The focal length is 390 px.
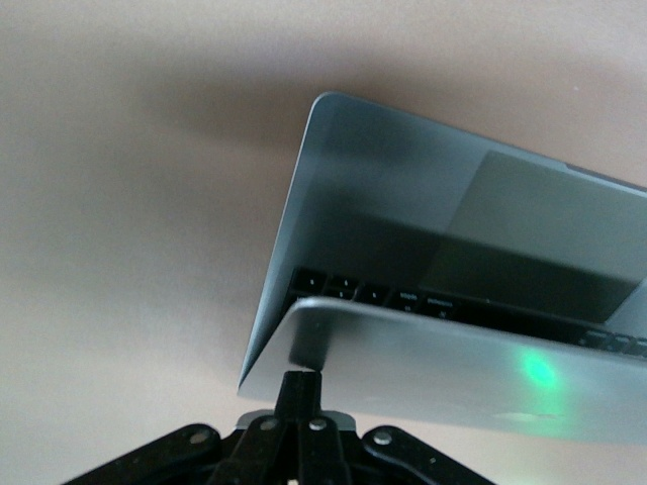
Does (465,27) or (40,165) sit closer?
(465,27)

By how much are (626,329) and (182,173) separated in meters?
0.293

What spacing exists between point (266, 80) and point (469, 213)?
11.9 cm

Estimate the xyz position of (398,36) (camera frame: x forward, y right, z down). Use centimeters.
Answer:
(16.0, 3.0, -8.7)

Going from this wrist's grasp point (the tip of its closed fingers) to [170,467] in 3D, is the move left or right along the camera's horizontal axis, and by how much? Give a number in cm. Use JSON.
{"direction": "left", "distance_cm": 2.9}

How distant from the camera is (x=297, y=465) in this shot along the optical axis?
0.094 m

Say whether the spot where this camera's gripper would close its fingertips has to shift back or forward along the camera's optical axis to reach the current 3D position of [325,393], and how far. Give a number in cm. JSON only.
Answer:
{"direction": "forward", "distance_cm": 6.8}

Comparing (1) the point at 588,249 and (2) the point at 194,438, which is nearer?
(2) the point at 194,438

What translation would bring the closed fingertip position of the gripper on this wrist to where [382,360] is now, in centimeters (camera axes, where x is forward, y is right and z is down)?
(1.5, 3.6, -1.0)

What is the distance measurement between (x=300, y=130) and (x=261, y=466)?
0.137 metres

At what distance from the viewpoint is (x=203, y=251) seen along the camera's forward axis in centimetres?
21.2

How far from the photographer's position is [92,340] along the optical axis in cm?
24.3

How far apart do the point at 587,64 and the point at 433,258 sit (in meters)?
0.113

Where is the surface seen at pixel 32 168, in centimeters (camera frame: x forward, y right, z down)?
(18.2, -13.8, -3.7)

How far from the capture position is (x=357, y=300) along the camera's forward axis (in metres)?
0.229

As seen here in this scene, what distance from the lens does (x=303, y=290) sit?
0.224 m

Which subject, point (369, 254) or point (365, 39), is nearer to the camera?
point (365, 39)

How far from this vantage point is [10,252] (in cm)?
20.6

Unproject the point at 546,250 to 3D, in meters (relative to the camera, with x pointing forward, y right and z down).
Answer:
(0.219, 0.124, 0.002)

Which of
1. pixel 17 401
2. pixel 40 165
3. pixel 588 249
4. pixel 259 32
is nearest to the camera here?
pixel 259 32

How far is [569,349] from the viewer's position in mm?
164

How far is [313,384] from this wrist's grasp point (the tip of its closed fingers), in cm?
2.0

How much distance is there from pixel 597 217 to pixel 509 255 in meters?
0.049

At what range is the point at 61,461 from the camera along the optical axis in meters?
0.312

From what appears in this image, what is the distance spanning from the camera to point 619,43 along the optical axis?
166mm

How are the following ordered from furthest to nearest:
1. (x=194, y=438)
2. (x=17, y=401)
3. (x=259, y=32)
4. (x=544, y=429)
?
(x=544, y=429), (x=17, y=401), (x=259, y=32), (x=194, y=438)

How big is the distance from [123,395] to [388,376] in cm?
19.4
